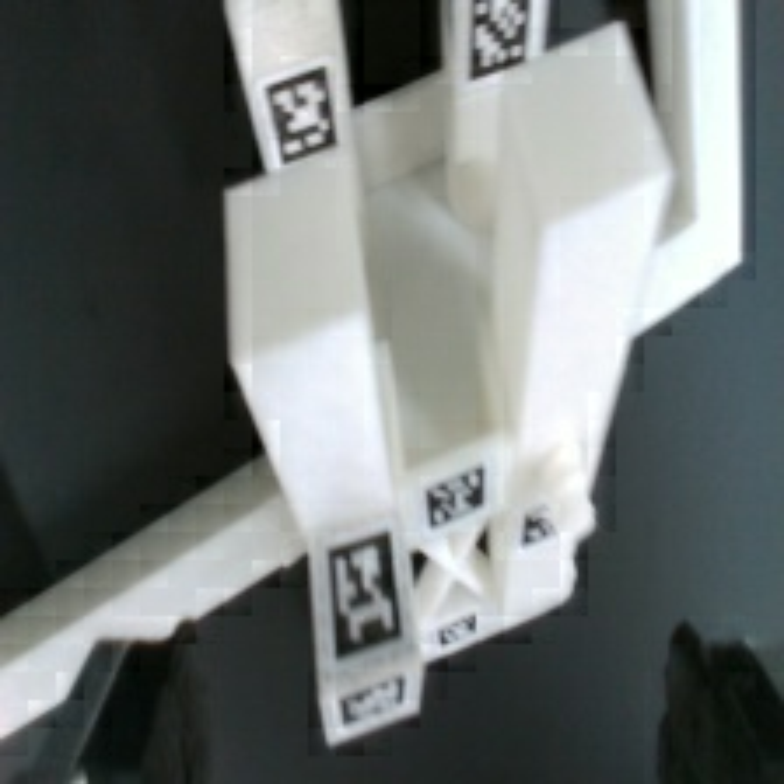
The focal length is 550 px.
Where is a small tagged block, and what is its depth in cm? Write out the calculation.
Position in the image: (369, 663)
Edge pixels: (315, 638), (409, 627)
Apparent size = sqrt((409 - 315)^2 + (638 - 627)^2) = 95 px
Physical size: about 2.9 cm
Distance = focal length * physical size / apparent size = 550 * 2.9 / 95 = 16.8 cm
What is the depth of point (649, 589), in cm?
32.5
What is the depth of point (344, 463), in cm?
16.4
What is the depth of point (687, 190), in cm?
24.4
